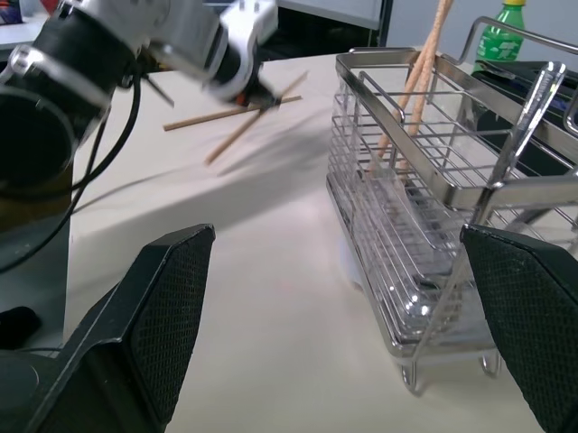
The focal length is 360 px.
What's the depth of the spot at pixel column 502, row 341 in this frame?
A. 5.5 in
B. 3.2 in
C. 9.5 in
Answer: B
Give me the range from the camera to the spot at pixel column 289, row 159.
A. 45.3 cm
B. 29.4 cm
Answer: A
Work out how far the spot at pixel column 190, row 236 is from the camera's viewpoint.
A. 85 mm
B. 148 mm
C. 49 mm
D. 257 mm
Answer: A
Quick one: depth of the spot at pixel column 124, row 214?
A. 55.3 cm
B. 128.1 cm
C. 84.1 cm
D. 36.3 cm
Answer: D
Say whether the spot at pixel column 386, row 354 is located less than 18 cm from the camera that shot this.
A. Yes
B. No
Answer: B
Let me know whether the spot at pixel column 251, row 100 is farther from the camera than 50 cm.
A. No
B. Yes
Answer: A
